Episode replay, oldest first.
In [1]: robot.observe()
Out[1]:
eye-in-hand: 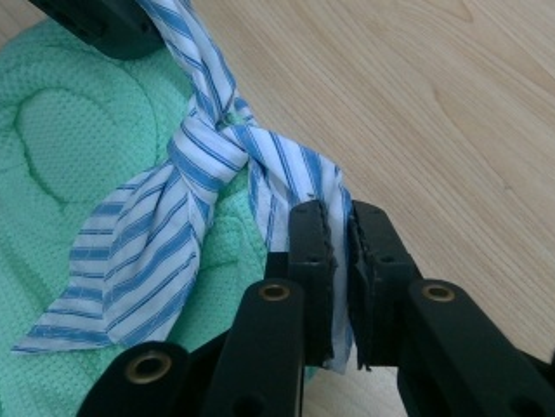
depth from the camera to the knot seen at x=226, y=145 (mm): 95
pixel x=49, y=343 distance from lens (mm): 110
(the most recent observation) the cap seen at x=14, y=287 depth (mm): 124
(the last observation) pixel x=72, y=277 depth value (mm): 120
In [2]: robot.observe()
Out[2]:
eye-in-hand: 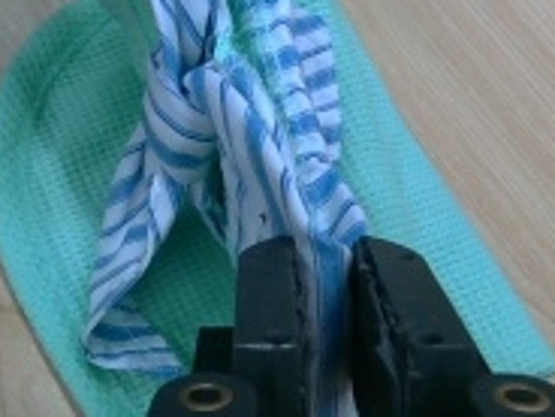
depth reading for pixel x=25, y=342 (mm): 163
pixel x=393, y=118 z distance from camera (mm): 196
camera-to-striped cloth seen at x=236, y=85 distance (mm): 101
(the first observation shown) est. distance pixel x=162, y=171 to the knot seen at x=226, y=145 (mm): 26
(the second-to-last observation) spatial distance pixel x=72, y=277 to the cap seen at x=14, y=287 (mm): 20
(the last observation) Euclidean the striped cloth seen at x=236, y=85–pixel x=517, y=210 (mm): 136
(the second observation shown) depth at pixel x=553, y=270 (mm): 200
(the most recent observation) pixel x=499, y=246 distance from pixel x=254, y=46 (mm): 119
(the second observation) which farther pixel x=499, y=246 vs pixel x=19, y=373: pixel x=499, y=246
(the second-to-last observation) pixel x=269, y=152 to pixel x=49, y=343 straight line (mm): 83
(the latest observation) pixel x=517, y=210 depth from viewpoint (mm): 208
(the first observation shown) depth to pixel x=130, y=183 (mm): 119
